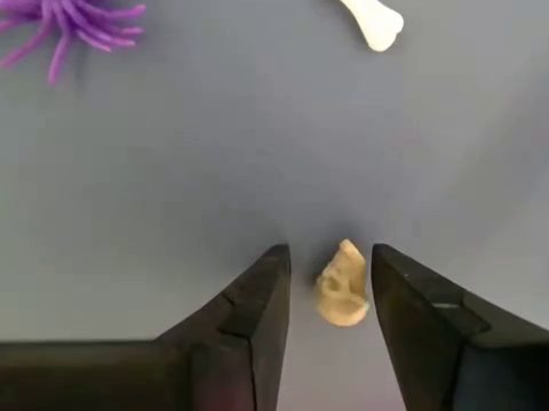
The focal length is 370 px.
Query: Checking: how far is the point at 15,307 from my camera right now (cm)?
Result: Somewhere near 10cm.
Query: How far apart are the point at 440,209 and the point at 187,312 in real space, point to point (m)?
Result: Just about 0.08m.
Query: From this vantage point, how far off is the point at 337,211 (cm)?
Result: Its depth is about 10cm.
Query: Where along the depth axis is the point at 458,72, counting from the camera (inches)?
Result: 4in.
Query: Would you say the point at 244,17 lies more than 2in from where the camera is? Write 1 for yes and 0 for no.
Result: 1
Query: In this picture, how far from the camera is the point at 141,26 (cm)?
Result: It's about 8cm away.
